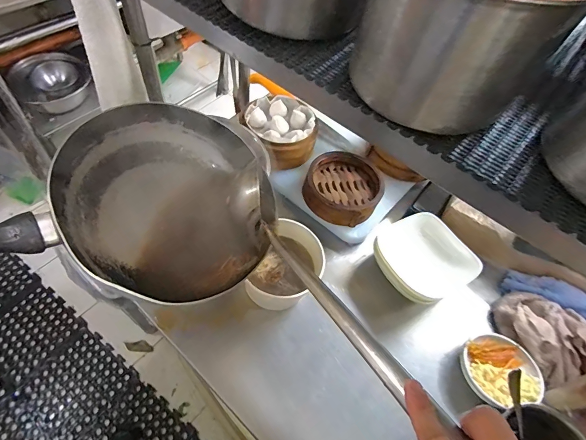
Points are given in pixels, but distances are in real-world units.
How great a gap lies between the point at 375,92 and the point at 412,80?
27 mm

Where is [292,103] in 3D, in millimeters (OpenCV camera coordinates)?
(-4, -253, 755)

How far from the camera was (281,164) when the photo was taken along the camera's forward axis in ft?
2.362

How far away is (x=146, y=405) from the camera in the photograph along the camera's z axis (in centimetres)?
119.6

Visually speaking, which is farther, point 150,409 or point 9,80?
point 9,80

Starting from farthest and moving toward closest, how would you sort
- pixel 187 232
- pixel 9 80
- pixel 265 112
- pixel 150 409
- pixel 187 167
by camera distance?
1. pixel 9 80
2. pixel 150 409
3. pixel 265 112
4. pixel 187 167
5. pixel 187 232

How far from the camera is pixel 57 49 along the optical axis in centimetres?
145.2

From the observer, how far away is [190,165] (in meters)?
0.535

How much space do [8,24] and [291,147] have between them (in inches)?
59.16

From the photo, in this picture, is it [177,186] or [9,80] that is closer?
[177,186]

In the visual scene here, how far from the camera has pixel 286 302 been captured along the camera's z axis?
59.4 centimetres

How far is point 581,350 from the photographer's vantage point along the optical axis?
56.6 cm

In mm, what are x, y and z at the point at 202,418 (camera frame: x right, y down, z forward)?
(-325, 708, 1204)

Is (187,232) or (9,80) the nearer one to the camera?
(187,232)

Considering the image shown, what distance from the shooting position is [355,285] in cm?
67.0

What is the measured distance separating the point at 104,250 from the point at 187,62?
6.967 feet

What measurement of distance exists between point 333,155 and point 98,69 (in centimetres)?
44.6

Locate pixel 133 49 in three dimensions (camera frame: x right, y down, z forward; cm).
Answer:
(-24.0, -25.4, 49.6)

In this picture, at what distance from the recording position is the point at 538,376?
55.2 cm

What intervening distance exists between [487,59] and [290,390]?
51.4 centimetres

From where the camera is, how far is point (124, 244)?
1.514 feet

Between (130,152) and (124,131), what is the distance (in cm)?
3.0

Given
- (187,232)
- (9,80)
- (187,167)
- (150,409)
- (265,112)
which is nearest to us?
(187,232)
